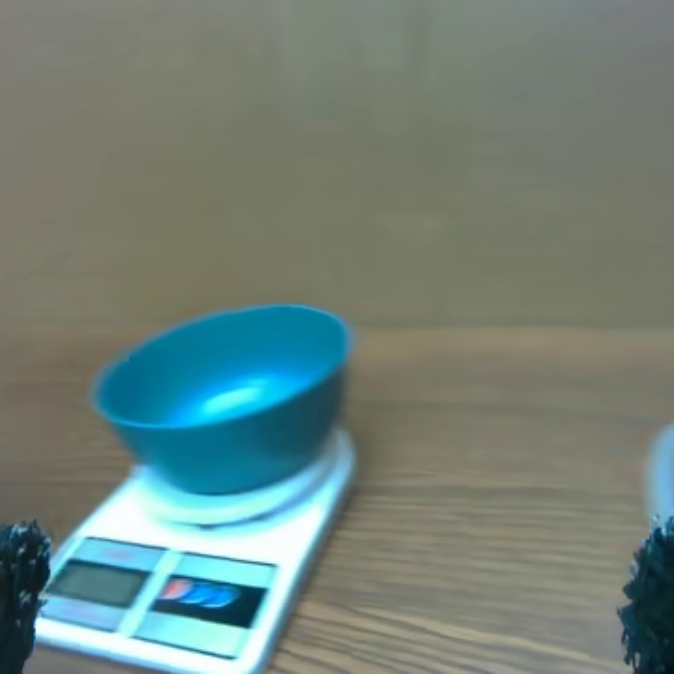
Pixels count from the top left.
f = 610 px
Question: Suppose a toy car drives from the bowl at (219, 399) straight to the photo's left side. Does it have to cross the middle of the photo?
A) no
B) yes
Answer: A) no

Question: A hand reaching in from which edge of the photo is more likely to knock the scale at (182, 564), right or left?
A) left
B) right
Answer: A) left

